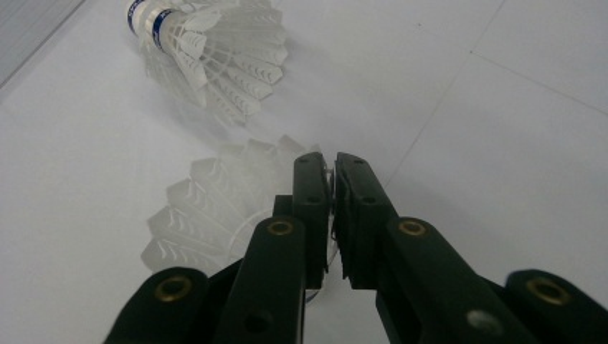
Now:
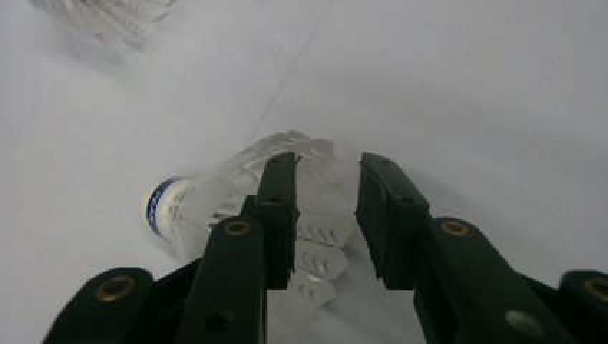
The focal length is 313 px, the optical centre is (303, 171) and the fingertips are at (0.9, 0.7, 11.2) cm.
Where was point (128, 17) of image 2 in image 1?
[234, 91]
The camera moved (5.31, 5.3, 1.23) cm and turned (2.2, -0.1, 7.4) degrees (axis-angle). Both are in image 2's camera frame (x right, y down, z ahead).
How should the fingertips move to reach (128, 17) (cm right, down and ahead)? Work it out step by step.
Same point in image 1: (234, 91)
Lens distortion: small
Without the rotation = (234, 91) rotated by (-2.2, 0.1, -7.4) degrees = (226, 113)
Disparity in x = 226 - 128 = 98 px
Pixels from centre = 226 - 303 = -77 px
Depth = (focal length · move right - pixels from centre · move ahead) / disparity = (313 · 5.31 - (-77) · 1.23) / 98 = (1662.03 - (-94.71)) / 98 = 1756.74 / 98 = 17.9 cm
Right of the camera = (x - centre x) · depth / focal length = (128 - 303) · 17.9 / 313 = -10.0 cm
Down from the camera = (y - centre y) · depth / focal length = (17 - 171) · 17.9 / 313 = -8.8 cm
From the fingertips = (right, down, depth) - fingertips = (-10.0, -8.8, 17.9) - (0.9, 0.7, 11.2) = (-10.9, -9.5, 6.7) cm
Between the fingers? no
